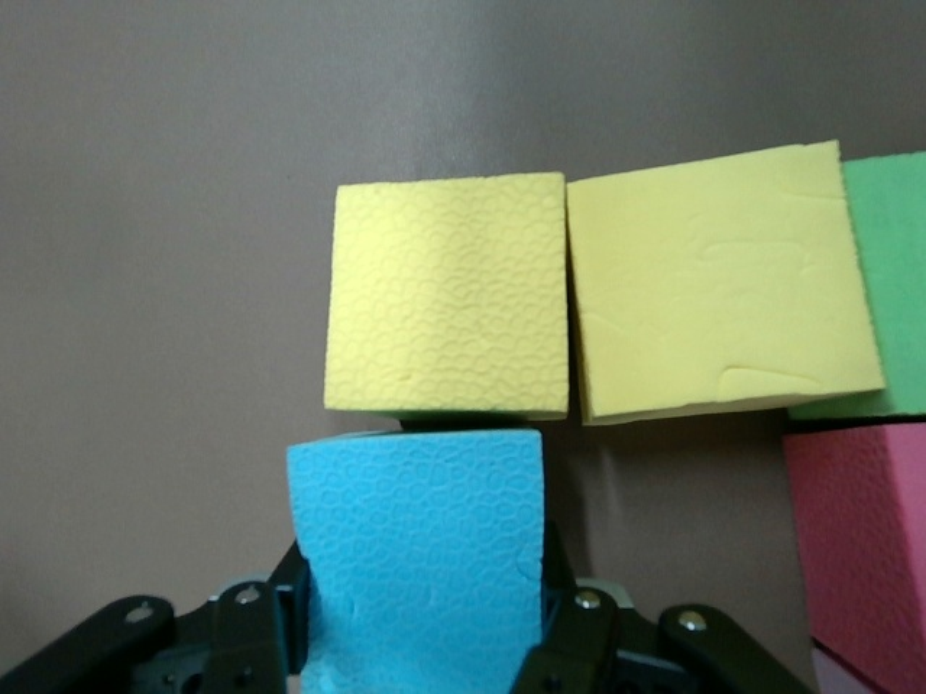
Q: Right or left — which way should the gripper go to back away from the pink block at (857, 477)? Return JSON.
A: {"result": "left"}
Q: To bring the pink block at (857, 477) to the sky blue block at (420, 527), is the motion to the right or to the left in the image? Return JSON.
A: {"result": "left"}
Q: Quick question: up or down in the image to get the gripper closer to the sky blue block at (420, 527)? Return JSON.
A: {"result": "up"}
